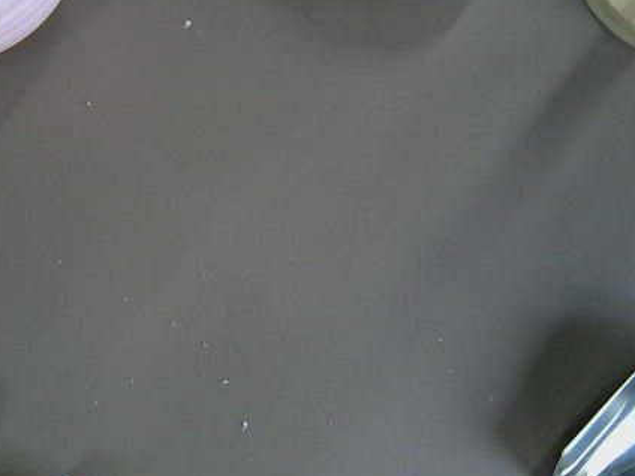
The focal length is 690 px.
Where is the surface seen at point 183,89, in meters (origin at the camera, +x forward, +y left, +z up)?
(0.439, 0.085, 0.094)

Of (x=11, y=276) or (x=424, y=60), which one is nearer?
(x=11, y=276)

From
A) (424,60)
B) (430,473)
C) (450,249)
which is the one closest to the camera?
(430,473)

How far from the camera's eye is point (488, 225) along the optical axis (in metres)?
0.425

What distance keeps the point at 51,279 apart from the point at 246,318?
12.0cm

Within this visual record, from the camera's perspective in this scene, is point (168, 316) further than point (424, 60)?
No

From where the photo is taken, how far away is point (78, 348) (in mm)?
399

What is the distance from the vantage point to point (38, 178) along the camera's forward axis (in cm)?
42.2

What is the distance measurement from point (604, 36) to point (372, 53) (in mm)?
148

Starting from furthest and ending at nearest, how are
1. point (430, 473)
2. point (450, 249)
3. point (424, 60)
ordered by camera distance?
point (424, 60) → point (450, 249) → point (430, 473)

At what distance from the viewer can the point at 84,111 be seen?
434 mm

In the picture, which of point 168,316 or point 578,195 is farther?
point 578,195

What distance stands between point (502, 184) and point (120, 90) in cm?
24.5

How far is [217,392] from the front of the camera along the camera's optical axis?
39.6 cm

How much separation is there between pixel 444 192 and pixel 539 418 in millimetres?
143

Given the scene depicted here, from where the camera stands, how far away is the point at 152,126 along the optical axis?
433 mm

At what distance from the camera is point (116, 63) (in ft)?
1.450

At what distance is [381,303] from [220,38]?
19.8 centimetres

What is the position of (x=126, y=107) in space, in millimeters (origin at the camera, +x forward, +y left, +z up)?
(435, 121, 83)

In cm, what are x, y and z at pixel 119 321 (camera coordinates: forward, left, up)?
(40.3, 11.8, -4.9)

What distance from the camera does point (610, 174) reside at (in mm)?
435

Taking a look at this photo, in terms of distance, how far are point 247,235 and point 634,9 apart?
28.0 centimetres

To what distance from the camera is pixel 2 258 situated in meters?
0.410
